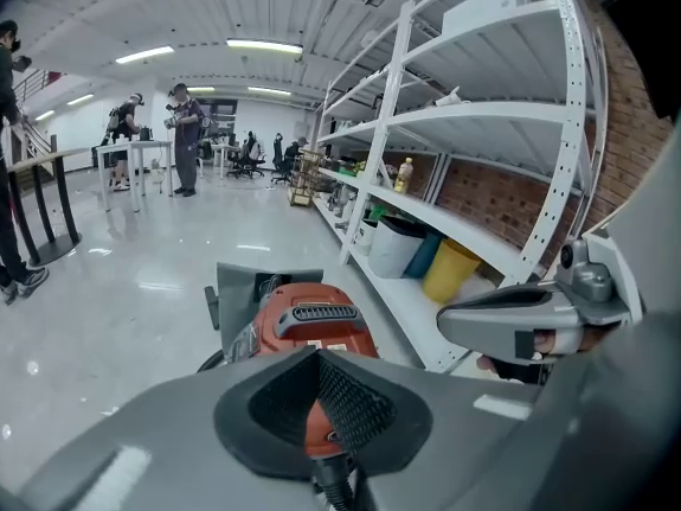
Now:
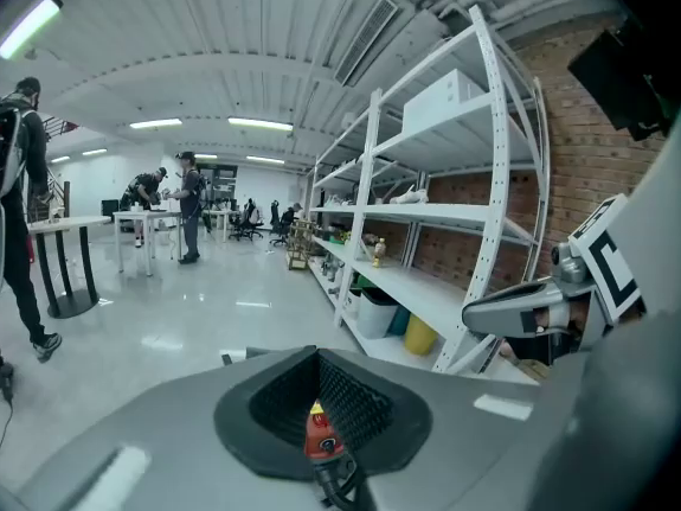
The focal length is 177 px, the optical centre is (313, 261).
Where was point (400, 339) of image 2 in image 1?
[419, 283]
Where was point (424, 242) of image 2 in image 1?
[452, 178]
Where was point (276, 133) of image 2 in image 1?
[283, 58]
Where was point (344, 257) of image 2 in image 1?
[357, 184]
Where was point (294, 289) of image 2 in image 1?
[296, 226]
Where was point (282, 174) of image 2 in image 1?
[287, 109]
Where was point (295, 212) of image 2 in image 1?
[300, 147]
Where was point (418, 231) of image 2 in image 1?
[447, 165]
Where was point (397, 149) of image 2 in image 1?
[432, 58]
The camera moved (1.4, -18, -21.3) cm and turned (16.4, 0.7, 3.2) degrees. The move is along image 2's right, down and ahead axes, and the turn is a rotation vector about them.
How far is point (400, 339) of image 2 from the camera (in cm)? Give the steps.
Match in image 1: (419, 283)
Lens distortion: too large to triangulate
Depth ≈ 109.0 cm
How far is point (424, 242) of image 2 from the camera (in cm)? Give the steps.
Match in image 1: (452, 178)
Lens distortion: too large to triangulate
Depth ≈ 141.1 cm
